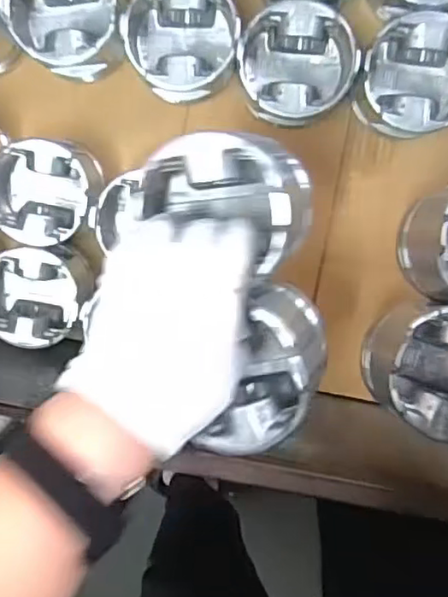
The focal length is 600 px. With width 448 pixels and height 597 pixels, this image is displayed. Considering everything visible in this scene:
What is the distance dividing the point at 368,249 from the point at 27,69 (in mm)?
400

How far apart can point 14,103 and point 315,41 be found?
31.1 centimetres

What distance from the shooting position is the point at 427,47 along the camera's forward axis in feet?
1.704

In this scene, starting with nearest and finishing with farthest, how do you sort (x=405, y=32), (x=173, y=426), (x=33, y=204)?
(x=173, y=426) < (x=405, y=32) < (x=33, y=204)

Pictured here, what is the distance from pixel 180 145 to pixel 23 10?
0.292m

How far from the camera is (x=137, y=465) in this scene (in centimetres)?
30.2

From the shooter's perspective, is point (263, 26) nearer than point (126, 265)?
No

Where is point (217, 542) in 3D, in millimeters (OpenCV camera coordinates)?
(-9, 296, 752)

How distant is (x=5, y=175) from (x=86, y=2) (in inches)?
7.27

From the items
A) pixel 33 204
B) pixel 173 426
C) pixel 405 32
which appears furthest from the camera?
pixel 33 204

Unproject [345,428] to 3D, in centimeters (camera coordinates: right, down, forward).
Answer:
(11.7, 12.4, 59.4)

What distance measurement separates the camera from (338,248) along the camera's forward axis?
2.072 ft

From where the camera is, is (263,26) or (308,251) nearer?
(263,26)

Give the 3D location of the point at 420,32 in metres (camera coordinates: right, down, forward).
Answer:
(0.169, -0.230, 0.514)

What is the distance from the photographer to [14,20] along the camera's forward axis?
0.528m

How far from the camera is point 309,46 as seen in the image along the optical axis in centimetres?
53.5

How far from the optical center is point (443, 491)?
511 millimetres

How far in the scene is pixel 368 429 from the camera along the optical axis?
59.4 cm

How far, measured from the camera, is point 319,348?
1.345 feet

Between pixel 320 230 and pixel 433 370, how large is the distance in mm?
185

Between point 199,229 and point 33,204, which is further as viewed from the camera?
point 33,204

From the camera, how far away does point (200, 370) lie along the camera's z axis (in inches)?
12.87

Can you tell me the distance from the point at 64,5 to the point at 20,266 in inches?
9.99
